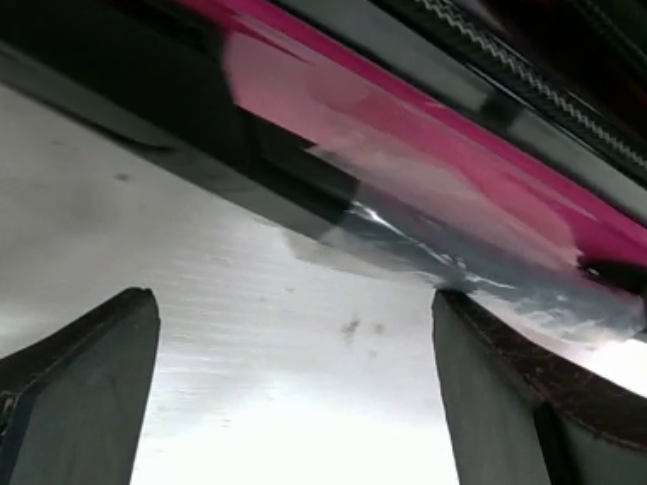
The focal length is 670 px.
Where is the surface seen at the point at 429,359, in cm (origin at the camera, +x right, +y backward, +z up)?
(3.8, -24.2, -4.2)

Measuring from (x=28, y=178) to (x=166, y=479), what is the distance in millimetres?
87

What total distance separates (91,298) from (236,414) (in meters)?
0.055

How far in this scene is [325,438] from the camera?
0.697ft

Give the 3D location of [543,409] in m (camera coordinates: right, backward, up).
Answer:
(0.026, -0.080, -0.020)

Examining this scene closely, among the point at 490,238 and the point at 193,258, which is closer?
the point at 490,238

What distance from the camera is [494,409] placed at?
0.098m

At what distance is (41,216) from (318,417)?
10.5cm

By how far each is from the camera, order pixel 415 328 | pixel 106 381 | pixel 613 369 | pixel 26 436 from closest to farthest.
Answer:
pixel 26 436 → pixel 106 381 → pixel 415 328 → pixel 613 369

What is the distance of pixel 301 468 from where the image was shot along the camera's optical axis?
20.7cm

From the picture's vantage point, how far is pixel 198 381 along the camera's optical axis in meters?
0.185

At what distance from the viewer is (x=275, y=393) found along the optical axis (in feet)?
0.659

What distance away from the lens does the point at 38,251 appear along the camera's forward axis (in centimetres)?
15.8

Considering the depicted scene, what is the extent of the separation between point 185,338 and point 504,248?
0.302ft

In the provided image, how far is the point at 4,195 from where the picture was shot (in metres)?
0.153

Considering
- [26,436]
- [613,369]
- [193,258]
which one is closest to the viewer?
[26,436]

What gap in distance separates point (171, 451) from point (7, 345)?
5.3cm

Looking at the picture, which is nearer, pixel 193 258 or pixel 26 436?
pixel 26 436

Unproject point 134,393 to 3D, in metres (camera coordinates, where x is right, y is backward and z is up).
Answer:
(-0.037, -0.130, -0.029)

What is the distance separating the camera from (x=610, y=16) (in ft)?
0.295

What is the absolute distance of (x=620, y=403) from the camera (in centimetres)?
8.1

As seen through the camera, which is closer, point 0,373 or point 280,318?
point 0,373

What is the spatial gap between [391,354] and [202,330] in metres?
0.074
